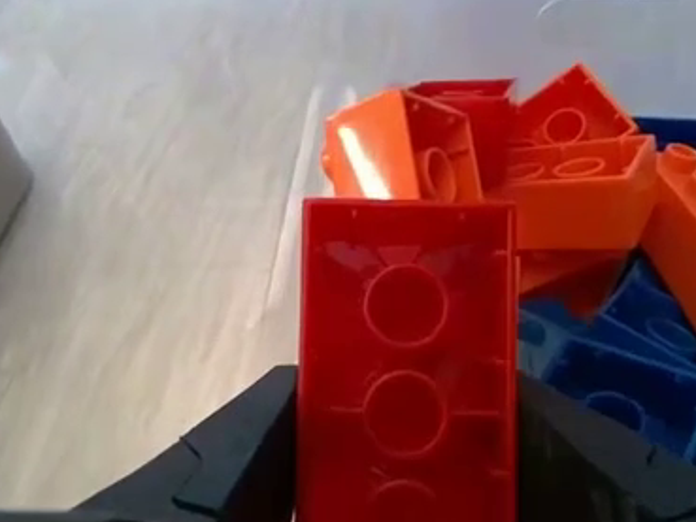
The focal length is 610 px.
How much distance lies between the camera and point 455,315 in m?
0.090

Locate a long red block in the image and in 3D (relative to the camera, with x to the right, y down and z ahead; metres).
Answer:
(408, 400), at (0.009, 0.020, 0.088)

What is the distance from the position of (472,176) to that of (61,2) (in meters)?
0.339

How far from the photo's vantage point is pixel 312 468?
0.288 feet

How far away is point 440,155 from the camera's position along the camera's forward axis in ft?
0.417

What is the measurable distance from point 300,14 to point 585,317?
243 mm

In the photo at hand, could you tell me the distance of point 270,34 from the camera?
0.324 metres

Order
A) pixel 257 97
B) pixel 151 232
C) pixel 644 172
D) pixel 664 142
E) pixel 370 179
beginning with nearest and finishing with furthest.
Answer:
pixel 370 179, pixel 644 172, pixel 664 142, pixel 151 232, pixel 257 97

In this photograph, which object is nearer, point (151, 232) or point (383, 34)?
point (151, 232)

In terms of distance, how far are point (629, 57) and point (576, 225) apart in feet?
0.540

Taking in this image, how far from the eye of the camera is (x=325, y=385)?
89 millimetres

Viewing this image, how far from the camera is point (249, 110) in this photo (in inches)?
11.54

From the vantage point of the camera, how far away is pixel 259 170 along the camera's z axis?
0.886 feet

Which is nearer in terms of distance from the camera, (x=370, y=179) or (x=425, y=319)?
(x=425, y=319)

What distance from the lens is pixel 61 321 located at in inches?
9.35

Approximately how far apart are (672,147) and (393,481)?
140mm

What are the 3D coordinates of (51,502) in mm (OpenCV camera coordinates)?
(-100, 82, 197)

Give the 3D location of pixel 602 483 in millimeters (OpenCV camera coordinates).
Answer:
(28, 24, 66)
